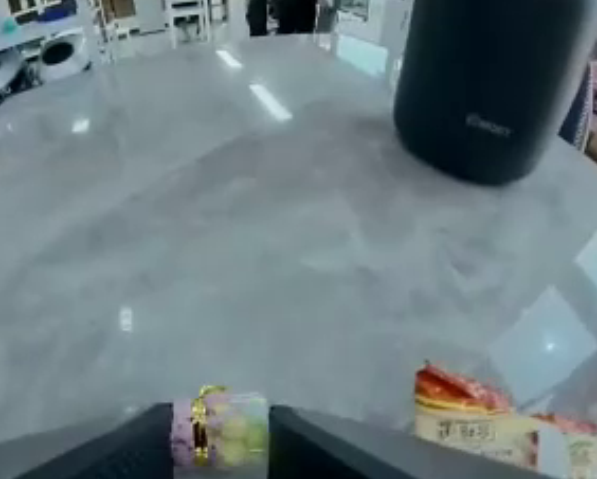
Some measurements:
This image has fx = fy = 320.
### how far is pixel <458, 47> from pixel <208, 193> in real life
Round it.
The straight-line distance between pixel <208, 193> and pixel <458, 47> is 19 centimeters.

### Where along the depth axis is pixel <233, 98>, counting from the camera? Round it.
The distance from the camera to pixel <233, 98> is 33 centimeters.

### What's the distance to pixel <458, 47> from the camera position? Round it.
The camera depth at pixel <458, 47> is 18 centimeters.

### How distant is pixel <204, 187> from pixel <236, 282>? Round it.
Pixel <204, 187> lies at a distance from pixel <236, 282> of about 9 centimeters.

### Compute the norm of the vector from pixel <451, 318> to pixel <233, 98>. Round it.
distance from pixel <451, 318> to pixel <233, 98> is roughly 29 centimeters

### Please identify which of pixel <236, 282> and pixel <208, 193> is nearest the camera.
Out of pixel <236, 282> and pixel <208, 193>, closest to the camera is pixel <236, 282>.

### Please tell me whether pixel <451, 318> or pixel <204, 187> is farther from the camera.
Of pixel <451, 318> and pixel <204, 187>, the more distant from the viewpoint is pixel <204, 187>.

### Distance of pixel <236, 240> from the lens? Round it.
The distance from the camera to pixel <236, 240> comes out to 18 centimeters.

